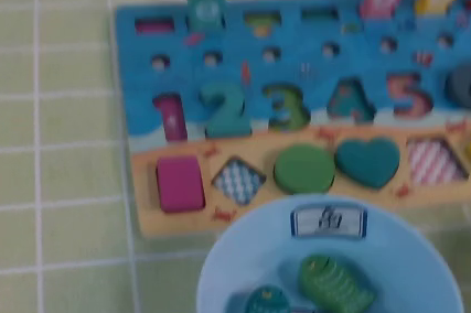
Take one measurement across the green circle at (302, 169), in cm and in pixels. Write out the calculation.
Physical size ≈ 3.4 cm
Edge pixels: (274, 169), (334, 169)
Size in the image = 334 - 274 = 60 px
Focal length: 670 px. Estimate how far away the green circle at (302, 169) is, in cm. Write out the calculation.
Depth = focal length · physical size / size in the image = 670 · 3.4 / 60 = 38.0 cm
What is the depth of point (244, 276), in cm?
34.1
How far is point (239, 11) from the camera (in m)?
0.448
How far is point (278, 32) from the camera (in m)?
0.440
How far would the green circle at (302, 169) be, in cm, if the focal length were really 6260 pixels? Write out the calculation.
Depth = focal length · physical size / size in the image = 6260 · 3.4 / 60 = 354.7 cm
